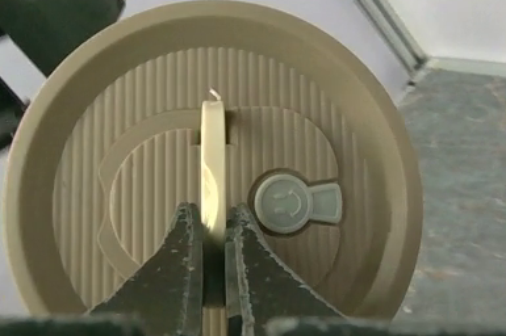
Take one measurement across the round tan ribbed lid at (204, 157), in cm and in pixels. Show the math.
Actual size ≈ 11.1 cm
Edge pixels: (10, 156), (416, 160)
Size in pixels = √((416 - 10)² + (160 - 156)²) = 406 px
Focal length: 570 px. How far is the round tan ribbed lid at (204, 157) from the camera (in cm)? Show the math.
Depth = focal length × actual size / size in pixels = 570 × 11.1 / 406 = 15.6 cm
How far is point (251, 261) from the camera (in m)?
0.10
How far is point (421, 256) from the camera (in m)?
0.64
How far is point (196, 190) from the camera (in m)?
0.16
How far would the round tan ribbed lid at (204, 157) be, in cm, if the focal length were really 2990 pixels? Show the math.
Depth = focal length × actual size / size in pixels = 2990 × 11.1 / 406 = 81.7 cm
